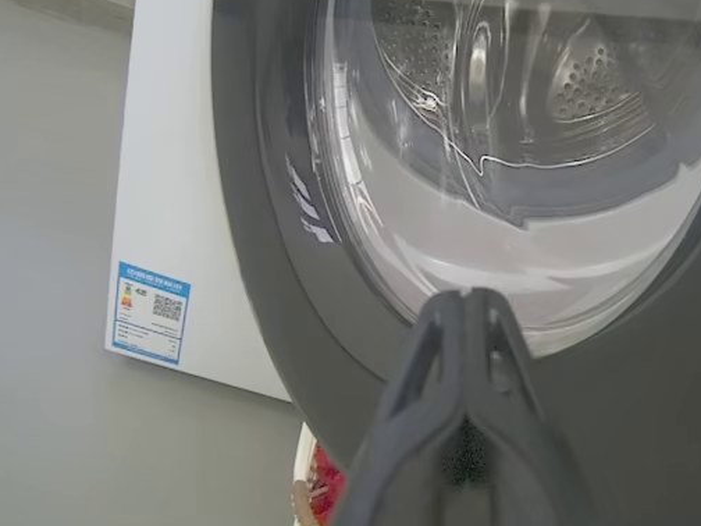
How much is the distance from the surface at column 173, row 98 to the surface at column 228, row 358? 10.8 inches
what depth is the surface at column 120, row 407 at 28.4 inches
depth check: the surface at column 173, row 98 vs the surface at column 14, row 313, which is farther The surface at column 14, row 313
